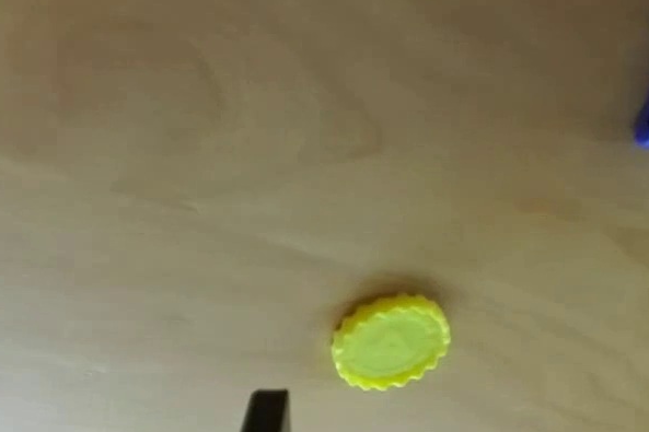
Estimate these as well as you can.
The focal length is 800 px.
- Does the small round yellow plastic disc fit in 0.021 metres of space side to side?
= no
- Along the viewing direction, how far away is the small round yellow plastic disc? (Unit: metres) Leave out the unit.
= 0.209
